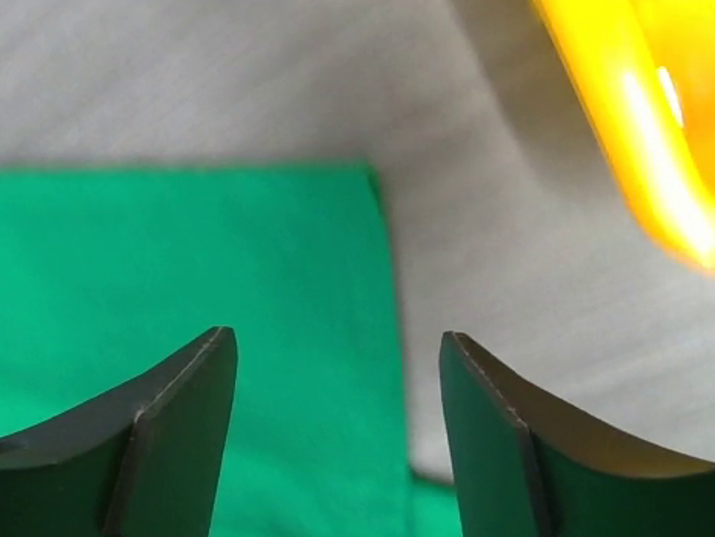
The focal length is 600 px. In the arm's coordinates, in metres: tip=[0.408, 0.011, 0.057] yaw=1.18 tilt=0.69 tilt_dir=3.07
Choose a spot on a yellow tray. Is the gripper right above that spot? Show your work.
Yellow tray: at (689, 14)
Going straight down, the gripper lands at: (369, 304)
Error right in the picture ≈ 0.081 m
Error up in the picture ≈ 0.082 m
Picture right, in the arm's axes = (cos(yaw), sin(yaw)) = (cos(1.18), sin(1.18)) = (0.381, 0.925)
Picture up, in the arm's axes = (-sin(yaw), cos(yaw)) = (-0.925, 0.381)
Move = error right * picture right + error up * picture up = 0.081 * (0.381, 0.925) + 0.082 * (-0.925, 0.381) = (-0.045, 0.106) m
Target = tip + move = (0.408, 0.011) + (-0.045, 0.106) = (0.363, 0.117) m
Distance to move = sqrt((-0.045)^2 + 0.106^2) = 0.115 m
Lined up (within 0.02 m)? 0.115 >= 0.02, so no
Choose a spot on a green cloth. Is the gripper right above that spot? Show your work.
Green cloth: at (13, 294)
Going straight down, the gripper lands at: (369, 304)
Error right in the picture ≈ -0.130 m
Error up in the picture ≈ -0.006 m
Picture right, in the arm's axes = (cos(yaw), sin(yaw)) = (cos(1.18), sin(1.18)) = (0.381, 0.925)
Picture up, in the arm's axes = (-sin(yaw), cos(yaw)) = (-0.925, 0.381)
Move = error right * picture right + error up * picture up = -0.130 * (0.381, 0.925) + (-0.006) * (-0.925, 0.381) = (-0.044, -0.123) m
Target = tip + move = (0.408, 0.011) + (-0.044, -0.123) = (0.364, -0.112) m
Distance to move = sqrt((-0.044)^2 + (-0.123)^2) = 0.131 m
Lined up (within 0.02 m)? 0.131 >= 0.02, so no
